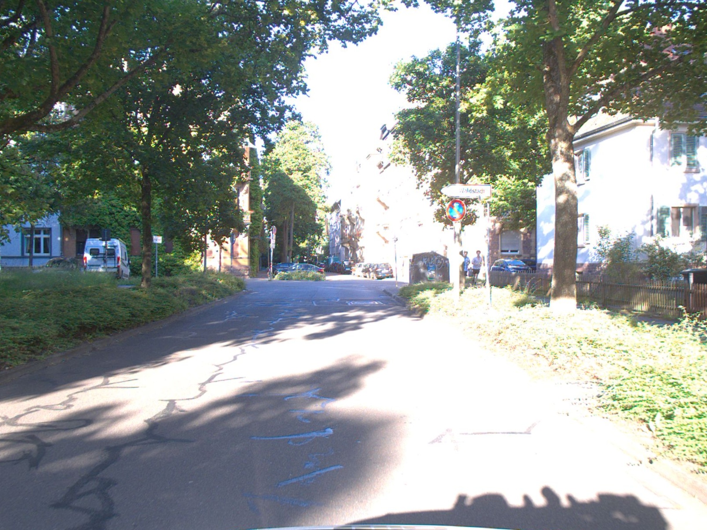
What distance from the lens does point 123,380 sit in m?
9.70

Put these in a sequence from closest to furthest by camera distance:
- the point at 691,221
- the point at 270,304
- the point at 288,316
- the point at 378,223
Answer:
the point at 288,316
the point at 270,304
the point at 691,221
the point at 378,223

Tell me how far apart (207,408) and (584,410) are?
3983 mm

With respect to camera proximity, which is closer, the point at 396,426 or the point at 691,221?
the point at 396,426

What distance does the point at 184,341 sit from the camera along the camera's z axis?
572 inches

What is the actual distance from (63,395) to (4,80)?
4.93m

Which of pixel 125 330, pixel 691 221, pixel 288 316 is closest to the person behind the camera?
pixel 125 330

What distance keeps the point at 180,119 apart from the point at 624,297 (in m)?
13.6

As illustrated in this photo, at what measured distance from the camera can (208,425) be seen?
691 centimetres

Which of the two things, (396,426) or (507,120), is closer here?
(396,426)

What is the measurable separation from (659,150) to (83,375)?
25.4 meters

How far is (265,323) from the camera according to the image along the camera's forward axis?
18294mm

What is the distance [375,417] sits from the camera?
727 cm

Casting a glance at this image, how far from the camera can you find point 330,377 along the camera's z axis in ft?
32.0

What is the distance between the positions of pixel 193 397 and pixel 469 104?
7635mm

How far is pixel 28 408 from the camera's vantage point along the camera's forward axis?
7948 millimetres

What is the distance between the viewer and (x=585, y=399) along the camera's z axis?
7.94 meters

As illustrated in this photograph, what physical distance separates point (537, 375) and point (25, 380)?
7.11m

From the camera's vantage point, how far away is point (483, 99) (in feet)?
42.6

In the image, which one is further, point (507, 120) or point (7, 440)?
point (507, 120)

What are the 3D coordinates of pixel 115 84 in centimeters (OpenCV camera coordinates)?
(-471, -341, 1411)

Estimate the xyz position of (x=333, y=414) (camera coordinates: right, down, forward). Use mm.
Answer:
(-211, 1480, 7444)

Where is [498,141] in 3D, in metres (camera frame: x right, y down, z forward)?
(4.37, -3.54, 21.53)
